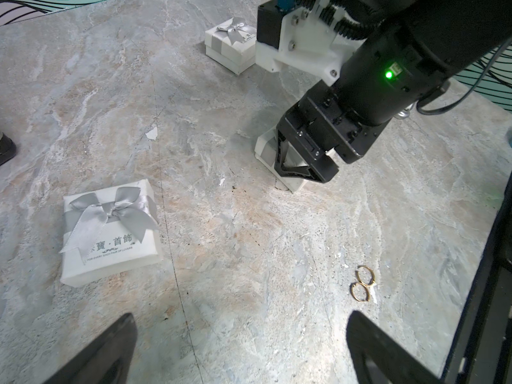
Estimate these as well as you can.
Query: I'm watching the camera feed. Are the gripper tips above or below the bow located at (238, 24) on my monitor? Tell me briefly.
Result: In the photo, the gripper tips are below the bow located at (238, 24).
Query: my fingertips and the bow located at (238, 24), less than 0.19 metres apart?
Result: No
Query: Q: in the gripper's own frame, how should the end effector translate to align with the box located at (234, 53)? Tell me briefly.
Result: Move 0.012 metres to the left and 0.121 metres up.
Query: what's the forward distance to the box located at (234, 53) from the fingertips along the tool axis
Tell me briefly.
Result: 0.334 metres from the fingertips.
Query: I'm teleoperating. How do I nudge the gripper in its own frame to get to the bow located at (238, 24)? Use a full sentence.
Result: The gripper should go 0.006 metres to the left, 0.163 metres up and 0.372 metres forward.
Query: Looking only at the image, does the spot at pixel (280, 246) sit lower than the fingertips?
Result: No.
